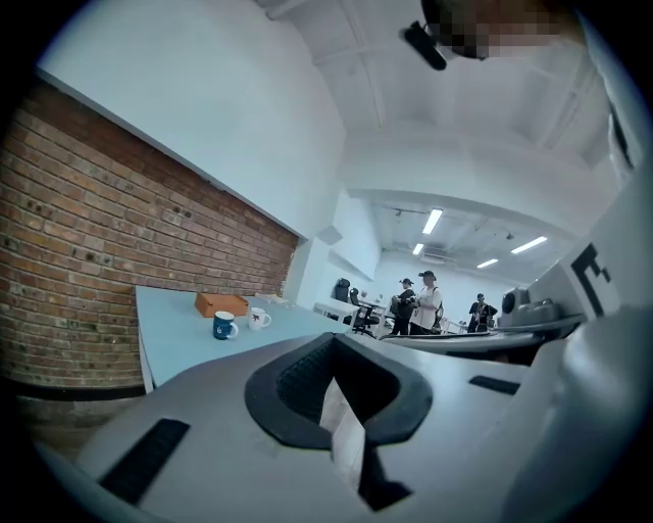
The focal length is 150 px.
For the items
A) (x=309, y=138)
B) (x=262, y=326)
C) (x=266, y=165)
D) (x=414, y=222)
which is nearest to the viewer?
(x=262, y=326)

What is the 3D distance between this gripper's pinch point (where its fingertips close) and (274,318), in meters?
0.903

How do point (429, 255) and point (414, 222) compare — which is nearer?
point (414, 222)

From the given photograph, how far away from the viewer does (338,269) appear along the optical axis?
2.858 m

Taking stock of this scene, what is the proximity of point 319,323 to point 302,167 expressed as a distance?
1.307 metres

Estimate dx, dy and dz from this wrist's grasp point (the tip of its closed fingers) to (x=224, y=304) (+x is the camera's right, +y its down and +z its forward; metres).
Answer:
(-0.501, 0.161, 0.530)

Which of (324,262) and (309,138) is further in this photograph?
(324,262)

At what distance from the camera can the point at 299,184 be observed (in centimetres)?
125.8

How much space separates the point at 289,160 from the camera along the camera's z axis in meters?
1.085

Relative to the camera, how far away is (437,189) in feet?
4.027

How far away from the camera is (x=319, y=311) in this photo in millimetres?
2022

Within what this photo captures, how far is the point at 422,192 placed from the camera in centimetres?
128.6

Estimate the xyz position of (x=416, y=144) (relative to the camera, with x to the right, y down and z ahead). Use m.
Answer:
(1.030, -1.350, 1.400)

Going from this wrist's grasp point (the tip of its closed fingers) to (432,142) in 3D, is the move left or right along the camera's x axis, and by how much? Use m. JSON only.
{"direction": "right", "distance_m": 1.197}

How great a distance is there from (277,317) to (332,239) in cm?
111.0

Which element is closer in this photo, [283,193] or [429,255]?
[283,193]

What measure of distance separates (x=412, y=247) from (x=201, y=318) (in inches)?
226.32

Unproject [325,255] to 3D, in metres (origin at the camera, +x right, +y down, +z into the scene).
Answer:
(-0.029, -0.052, 1.853)

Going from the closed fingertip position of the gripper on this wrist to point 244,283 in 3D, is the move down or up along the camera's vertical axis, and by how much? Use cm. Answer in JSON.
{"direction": "down", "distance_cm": 13.0}

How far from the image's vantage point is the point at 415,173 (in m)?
1.346

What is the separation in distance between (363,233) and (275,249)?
2384 mm

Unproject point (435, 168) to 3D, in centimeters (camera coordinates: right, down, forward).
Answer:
(110.6, -95.6, 126.8)

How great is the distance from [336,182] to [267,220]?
913mm

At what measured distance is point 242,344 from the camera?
0.493 meters

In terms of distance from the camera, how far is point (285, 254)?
1494 millimetres

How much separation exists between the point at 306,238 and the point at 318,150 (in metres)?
0.924

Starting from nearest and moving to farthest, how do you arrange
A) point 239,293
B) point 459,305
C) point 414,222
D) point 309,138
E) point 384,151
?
point 239,293 → point 309,138 → point 384,151 → point 414,222 → point 459,305
